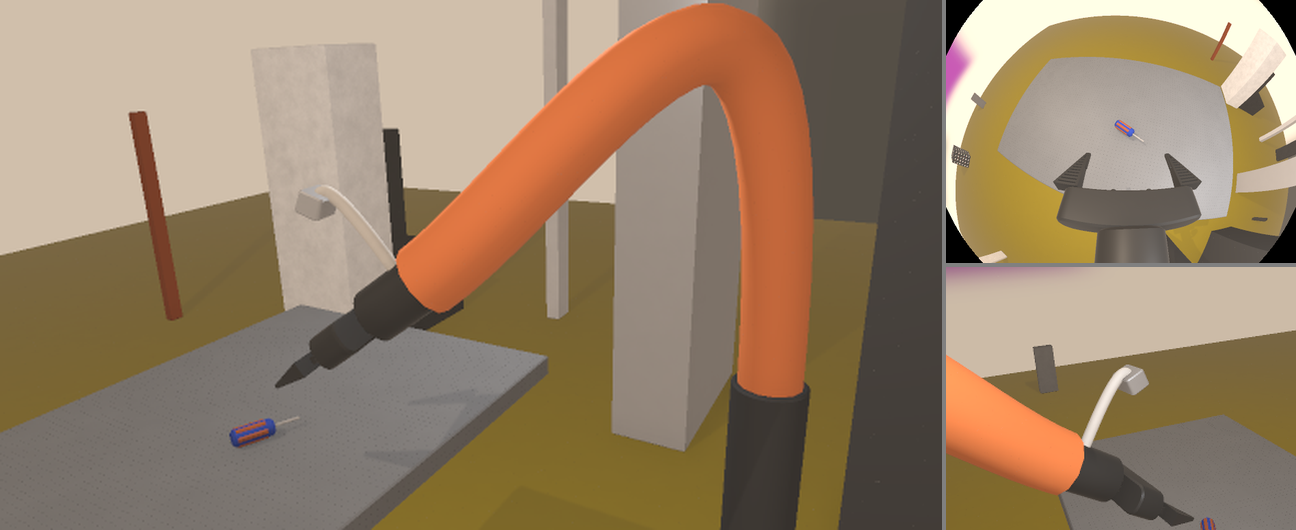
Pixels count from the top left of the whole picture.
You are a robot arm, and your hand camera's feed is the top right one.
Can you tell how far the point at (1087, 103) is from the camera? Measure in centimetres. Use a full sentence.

The range from the camera to the point at (1087, 103) is 33.3 centimetres.

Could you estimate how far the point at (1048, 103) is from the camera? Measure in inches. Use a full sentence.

The point at (1048, 103) lies at roughly 13.5 inches from the camera.

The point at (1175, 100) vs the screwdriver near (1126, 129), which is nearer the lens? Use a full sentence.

For the point at (1175, 100) versus the screwdriver near (1126, 129), closer to the camera is the screwdriver near (1126, 129).

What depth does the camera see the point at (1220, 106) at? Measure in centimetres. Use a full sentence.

The point at (1220, 106) appears at a camera distance of 32.6 centimetres.

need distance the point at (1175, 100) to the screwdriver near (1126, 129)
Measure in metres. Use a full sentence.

The segment joining the point at (1175, 100) and the screwdriver near (1126, 129) has a length of 0.188 metres.

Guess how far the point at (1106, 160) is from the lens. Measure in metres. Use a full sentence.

Relative to the camera, the point at (1106, 160) sits at a depth of 0.270 metres.

